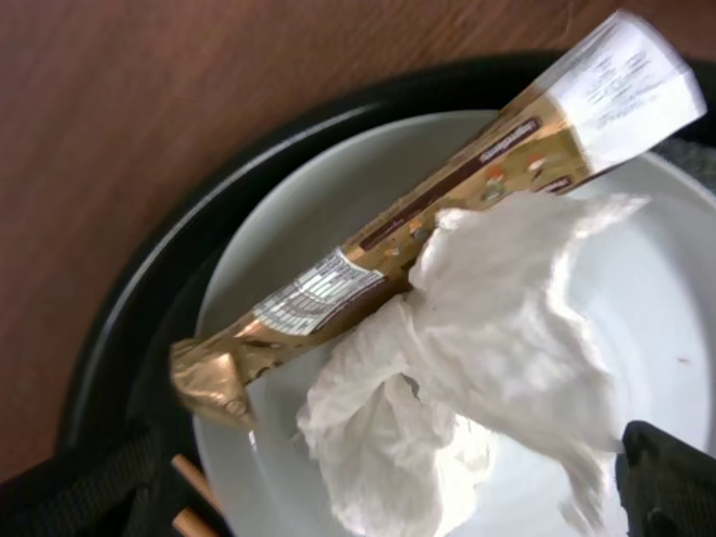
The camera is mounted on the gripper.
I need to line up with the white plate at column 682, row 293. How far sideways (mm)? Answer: Looks like 87 mm to the right.
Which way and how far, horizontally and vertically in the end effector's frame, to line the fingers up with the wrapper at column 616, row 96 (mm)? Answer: It's 47 mm to the right and 62 mm up in the gripper's frame.
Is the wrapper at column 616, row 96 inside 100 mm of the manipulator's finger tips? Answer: Yep.
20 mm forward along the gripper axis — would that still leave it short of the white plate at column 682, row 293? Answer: Yep.
